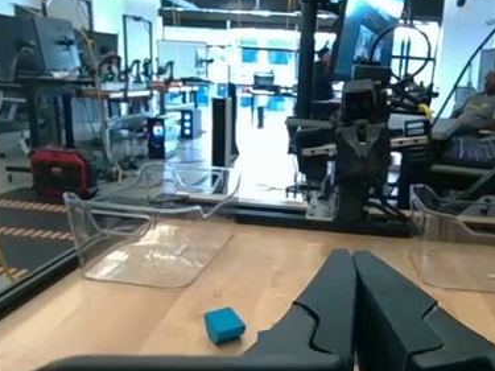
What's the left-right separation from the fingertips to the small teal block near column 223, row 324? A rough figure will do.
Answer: 10 centimeters left.
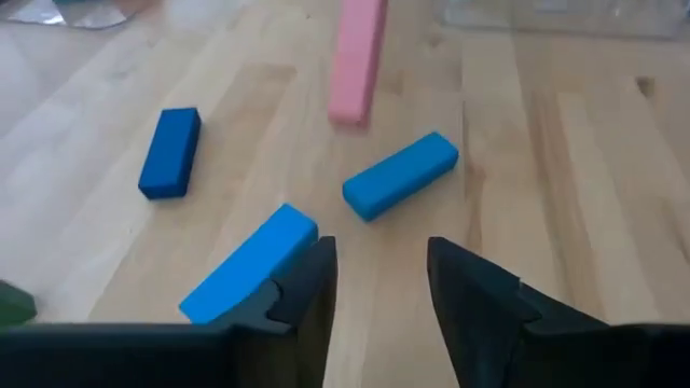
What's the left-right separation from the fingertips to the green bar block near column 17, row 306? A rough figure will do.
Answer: 17 centimeters left.
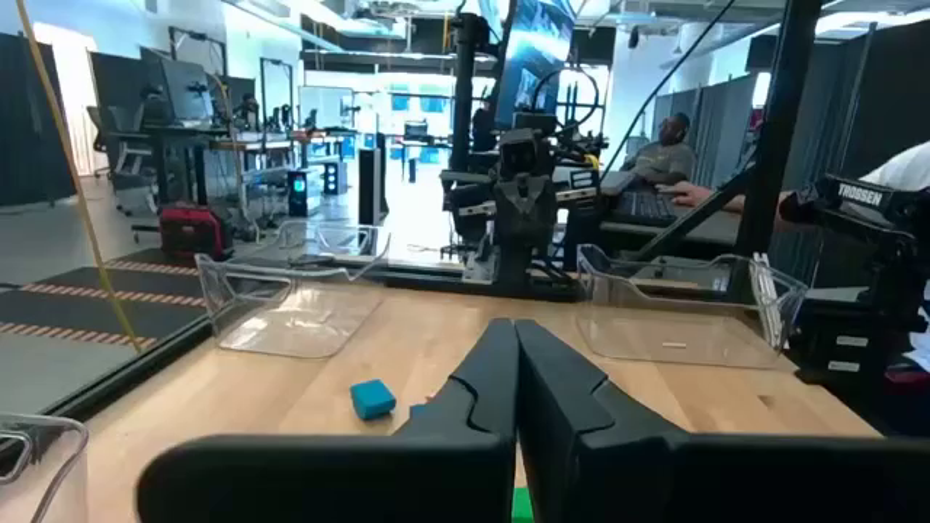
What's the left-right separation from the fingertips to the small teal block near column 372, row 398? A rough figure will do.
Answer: 10 centimeters left.
